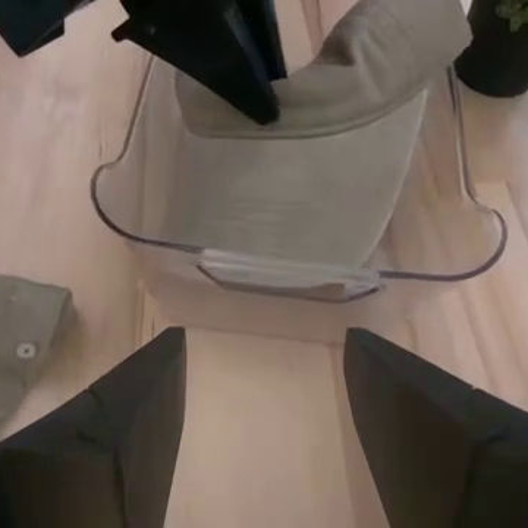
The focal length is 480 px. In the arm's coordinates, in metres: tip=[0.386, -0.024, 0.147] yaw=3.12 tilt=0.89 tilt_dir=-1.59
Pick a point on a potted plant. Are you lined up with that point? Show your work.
Potted plant: pixel (511, 21)
Going straight down, the gripper lands at: (246, 457)
Error right in the image ≈ 0.156 m
Error up in the image ≈ 0.228 m
Image right, in the arm's axes = (cos(yaw), sin(yaw)) = (cos(3.12), sin(3.12)) = (-1.000, 0.022)
Image up, in the arm's axes = (-sin(yaw), cos(yaw)) = (-0.022, -1.000)
Move = error right * image right + error up * image up = 0.156 * (-1.000, 0.022) + 0.228 * (-0.022, -1.000) = (-0.161, -0.225) m
Target = tip + move = (0.386, -0.024) + (-0.161, -0.225) = (0.225, -0.249) m
Length of the move = sqrt((-0.161)^2 + (-0.225)^2) = 0.277 m
Lined up (within 0.02 m)? 0.277 >= 0.02, so no
